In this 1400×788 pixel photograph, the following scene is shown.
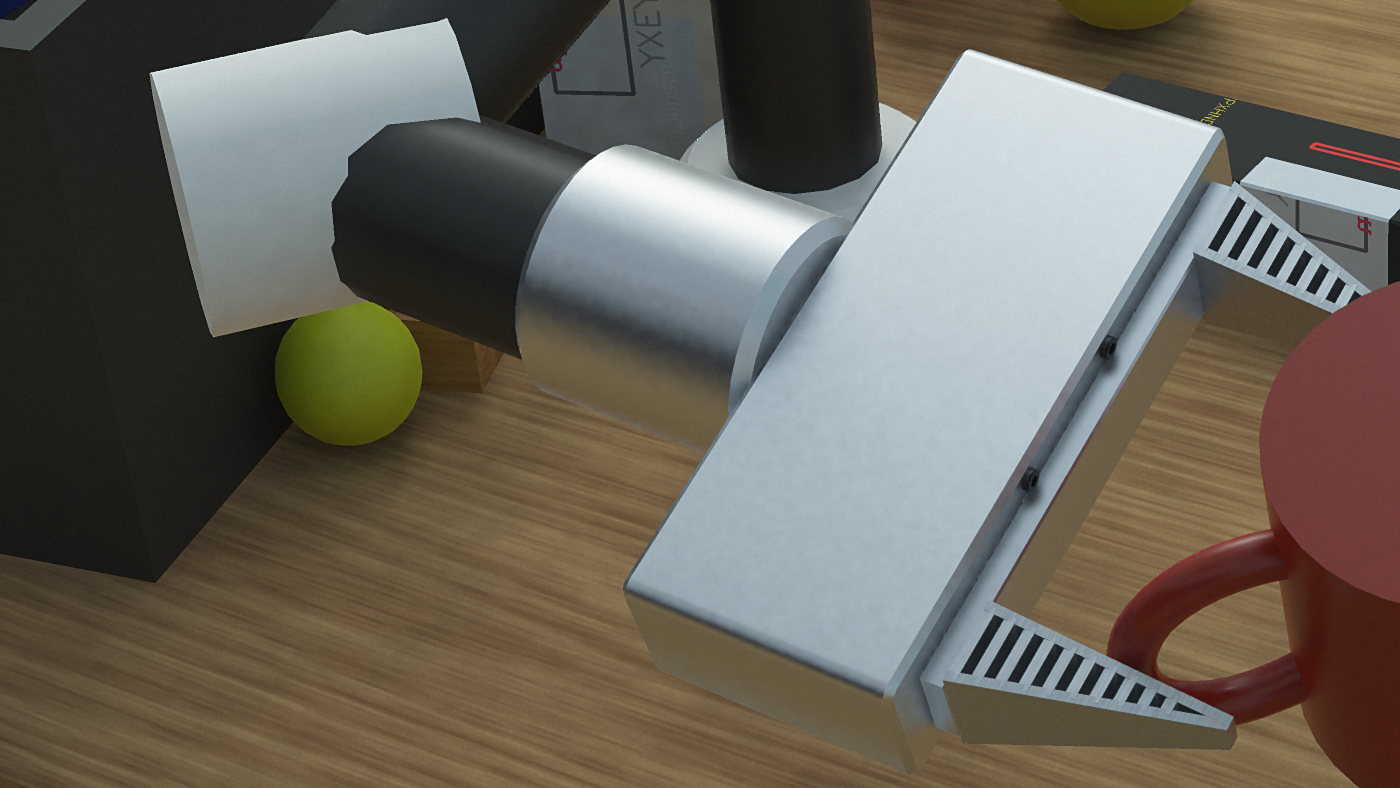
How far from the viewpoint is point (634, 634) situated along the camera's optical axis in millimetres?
966

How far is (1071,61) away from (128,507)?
376mm

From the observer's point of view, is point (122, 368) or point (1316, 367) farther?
point (122, 368)

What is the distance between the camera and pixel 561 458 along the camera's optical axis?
1038 mm

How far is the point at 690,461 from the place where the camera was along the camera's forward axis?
40.57 inches

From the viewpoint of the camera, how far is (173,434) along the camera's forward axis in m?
1.006

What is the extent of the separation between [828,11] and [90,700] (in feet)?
0.954

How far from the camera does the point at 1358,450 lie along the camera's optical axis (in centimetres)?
66.3

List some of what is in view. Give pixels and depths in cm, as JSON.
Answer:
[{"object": "ball", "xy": [348, 373], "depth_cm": 102.7}]

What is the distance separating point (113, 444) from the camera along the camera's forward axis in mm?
983

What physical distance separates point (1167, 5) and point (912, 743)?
53.7 centimetres

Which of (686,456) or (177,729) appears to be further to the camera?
(686,456)

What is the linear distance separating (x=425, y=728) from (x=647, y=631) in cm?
23.2

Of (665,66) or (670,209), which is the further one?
(665,66)

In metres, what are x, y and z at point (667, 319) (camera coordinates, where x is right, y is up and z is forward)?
(-0.007, 0.015, 0.738)

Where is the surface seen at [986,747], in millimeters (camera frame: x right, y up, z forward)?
(73, -90, 912)

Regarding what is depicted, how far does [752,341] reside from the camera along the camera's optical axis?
2.400ft

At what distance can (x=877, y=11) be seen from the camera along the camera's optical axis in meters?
1.243
